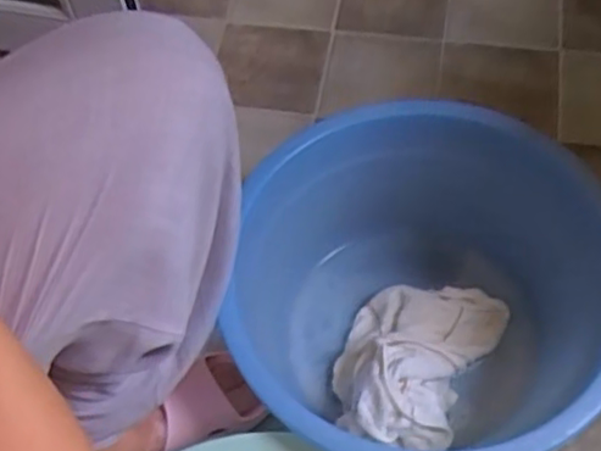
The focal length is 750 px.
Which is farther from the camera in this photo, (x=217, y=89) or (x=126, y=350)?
(x=126, y=350)

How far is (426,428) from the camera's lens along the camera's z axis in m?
0.70

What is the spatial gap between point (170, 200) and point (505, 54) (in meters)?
0.72

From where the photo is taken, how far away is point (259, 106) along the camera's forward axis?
1.00 meters

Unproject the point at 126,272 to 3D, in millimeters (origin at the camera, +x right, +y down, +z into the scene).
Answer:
(-105, 28, 448)

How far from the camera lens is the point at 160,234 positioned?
446 mm

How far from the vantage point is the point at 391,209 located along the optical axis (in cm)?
82.1

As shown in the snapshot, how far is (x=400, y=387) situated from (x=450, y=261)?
17.9 cm

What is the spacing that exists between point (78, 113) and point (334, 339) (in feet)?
1.54

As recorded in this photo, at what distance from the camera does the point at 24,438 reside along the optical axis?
38.4 centimetres

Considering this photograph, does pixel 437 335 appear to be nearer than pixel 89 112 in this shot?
No

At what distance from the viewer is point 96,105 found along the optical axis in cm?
40.4

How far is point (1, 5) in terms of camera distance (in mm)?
968

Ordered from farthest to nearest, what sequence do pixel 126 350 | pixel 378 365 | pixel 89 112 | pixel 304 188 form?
1. pixel 304 188
2. pixel 378 365
3. pixel 126 350
4. pixel 89 112

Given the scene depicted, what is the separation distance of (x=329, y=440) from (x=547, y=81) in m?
0.62

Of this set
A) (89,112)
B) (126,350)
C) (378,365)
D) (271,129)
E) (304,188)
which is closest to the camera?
(89,112)

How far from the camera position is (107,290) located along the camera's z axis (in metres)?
0.45

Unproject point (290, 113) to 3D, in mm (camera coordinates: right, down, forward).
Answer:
(-13, -146, 993)

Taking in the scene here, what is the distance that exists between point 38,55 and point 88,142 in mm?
60

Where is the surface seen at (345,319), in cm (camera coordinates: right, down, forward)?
(4.9, 10.4, 82.1)

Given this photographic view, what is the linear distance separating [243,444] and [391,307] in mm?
242

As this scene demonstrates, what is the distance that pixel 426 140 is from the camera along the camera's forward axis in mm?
779

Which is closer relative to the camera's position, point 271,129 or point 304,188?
point 304,188
